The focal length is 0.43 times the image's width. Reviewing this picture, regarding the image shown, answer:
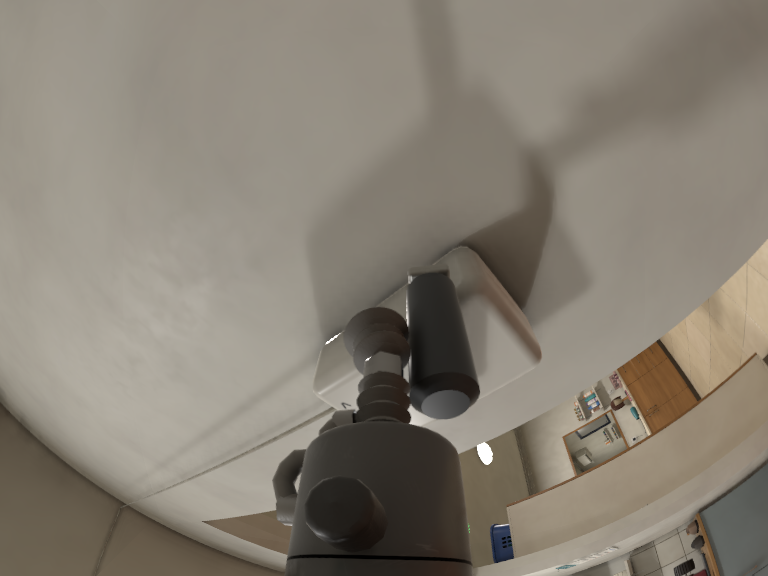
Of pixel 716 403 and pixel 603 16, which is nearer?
pixel 603 16

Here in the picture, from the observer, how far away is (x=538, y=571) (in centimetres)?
118.2

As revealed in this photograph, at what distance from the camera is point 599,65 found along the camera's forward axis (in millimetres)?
157

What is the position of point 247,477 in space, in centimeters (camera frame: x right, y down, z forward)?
(-23.6, 32.7, 47.7)

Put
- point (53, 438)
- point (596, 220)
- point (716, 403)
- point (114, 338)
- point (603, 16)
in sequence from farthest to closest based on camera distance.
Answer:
1. point (716, 403)
2. point (53, 438)
3. point (114, 338)
4. point (596, 220)
5. point (603, 16)

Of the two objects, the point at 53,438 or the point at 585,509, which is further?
the point at 585,509

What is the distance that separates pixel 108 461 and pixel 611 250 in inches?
43.77

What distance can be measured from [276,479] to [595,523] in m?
2.152

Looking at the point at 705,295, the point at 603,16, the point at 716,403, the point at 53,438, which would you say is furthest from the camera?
the point at 716,403

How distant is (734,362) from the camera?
1.494 metres

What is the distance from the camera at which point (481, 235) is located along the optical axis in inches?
9.12

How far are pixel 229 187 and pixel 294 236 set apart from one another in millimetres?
62

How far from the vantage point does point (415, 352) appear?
4.49 inches

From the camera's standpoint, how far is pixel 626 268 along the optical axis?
238 mm

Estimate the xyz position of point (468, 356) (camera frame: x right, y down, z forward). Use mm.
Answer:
(29, 23, 109)

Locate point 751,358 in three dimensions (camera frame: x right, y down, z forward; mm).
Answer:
(2185, 419, 1063)

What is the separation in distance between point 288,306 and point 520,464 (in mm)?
5276

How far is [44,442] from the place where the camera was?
2.293 ft

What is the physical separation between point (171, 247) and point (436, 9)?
27.1 cm

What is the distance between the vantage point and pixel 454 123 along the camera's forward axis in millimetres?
191

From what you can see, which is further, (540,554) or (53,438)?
(540,554)

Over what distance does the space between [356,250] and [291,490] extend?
0.187 m

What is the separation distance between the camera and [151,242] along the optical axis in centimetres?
24.3
